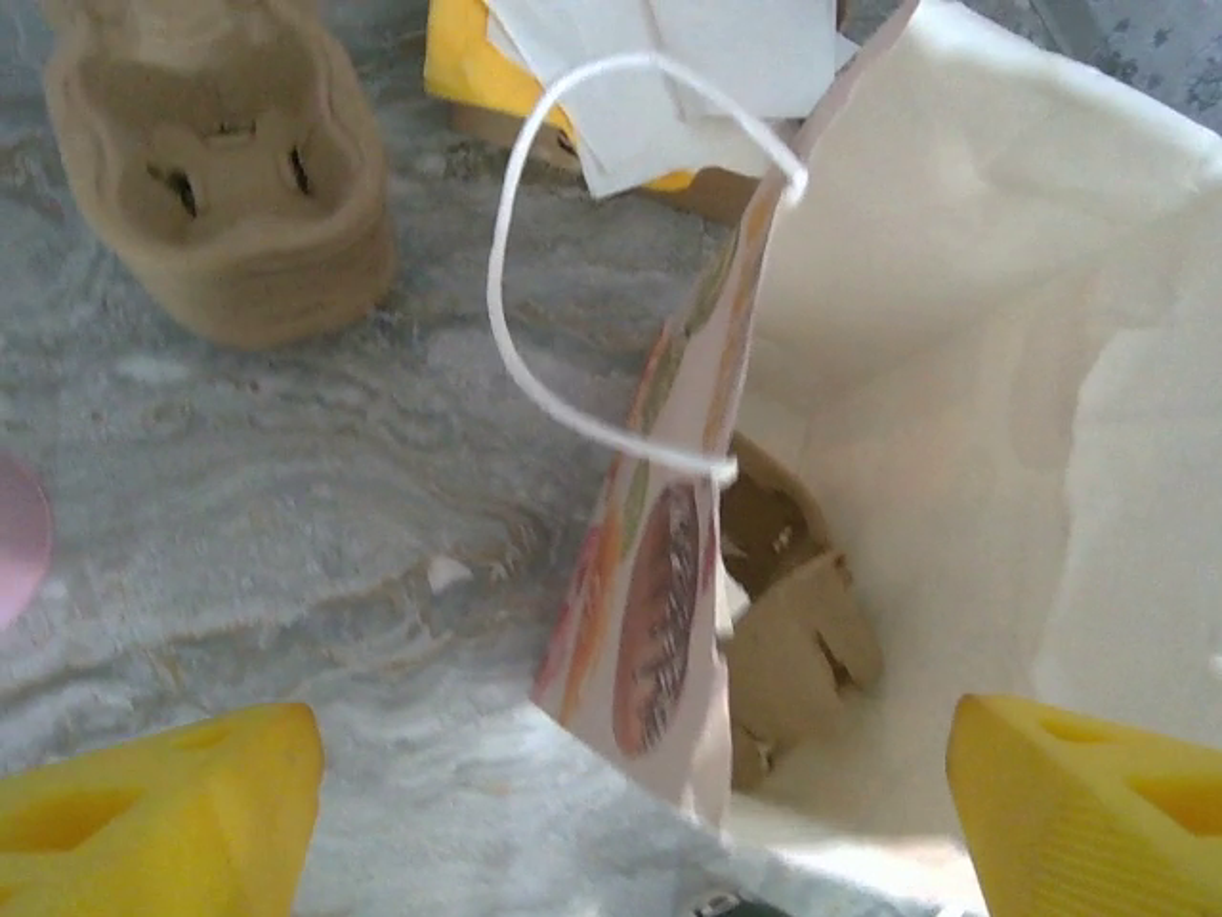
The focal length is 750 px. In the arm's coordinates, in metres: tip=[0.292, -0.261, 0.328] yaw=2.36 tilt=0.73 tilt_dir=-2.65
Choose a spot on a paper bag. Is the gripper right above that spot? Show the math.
Paper bag: pixel (978, 319)
Where the gripper would land: (478, 671)
Gap right in the image ≈ 0.182 m
Gap up in the image ≈ 0.139 m
Image right, in the arm's axes = (cos(yaw), sin(yaw)) = (cos(2.36), sin(2.36)) = (-0.710, 0.704)
Image up, in the arm's axes = (-sin(yaw), cos(yaw)) = (-0.704, -0.710)
Move = gap right * image right + gap up * image up = 0.182 * (-0.710, 0.704) + 0.139 * (-0.704, -0.710) = (-0.227, 0.029) m
Goal = tip + move = (0.292, -0.261) + (-0.227, 0.029) = (0.065, -0.232) m
Distance to move = sqrt((-0.227)^2 + 0.029^2) = 0.229 m
Lined up (within 0.02 m)? 0.229 >= 0.02, so no
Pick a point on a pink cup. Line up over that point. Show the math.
Pink cup: pixel (23, 505)
Where the gripper would land: (478, 671)
Gap right in the image ≈ -0.206 m
Gap up in the image ≈ 0.073 m
Image right, in the arm's axes = (cos(yaw), sin(yaw)) = (cos(2.36), sin(2.36)) = (-0.710, 0.704)
Image up, in the arm's axes = (-sin(yaw), cos(yaw)) = (-0.704, -0.710)
Move = gap right * image right + gap up * image up = -0.206 * (-0.710, 0.704) + 0.073 * (-0.704, -0.710) = (0.095, -0.197) m
Goal = tip + move = (0.292, -0.261) + (0.095, -0.197) = (0.387, -0.458) m
Distance to move = sqrt(0.095^2 + (-0.197)^2) = 0.219 m
Lined up already (within 0.02 m)? 0.219 >= 0.02, so no
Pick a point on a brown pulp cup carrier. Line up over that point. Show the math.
Brown pulp cup carrier: pixel (222, 153)
Where the gripper would land: (478, 671)
Gap right in the image ≈ -0.121 m
Gap up in the image ≈ 0.208 m
Image right, in the arm's axes = (cos(yaw), sin(yaw)) = (cos(2.36), sin(2.36)) = (-0.710, 0.704)
Image up, in the arm's axes = (-sin(yaw), cos(yaw)) = (-0.704, -0.710)
Move = gap right * image right + gap up * image up = -0.121 * (-0.710, 0.704) + 0.208 * (-0.704, -0.710) = (-0.061, -0.233) m
Goal = tip + move = (0.292, -0.261) + (-0.061, -0.233) = (0.231, -0.494) m
Distance to move = sqrt((-0.061)^2 + (-0.233)^2) = 0.241 m
Lined up already (within 0.02 m)? 0.241 >= 0.02, so no
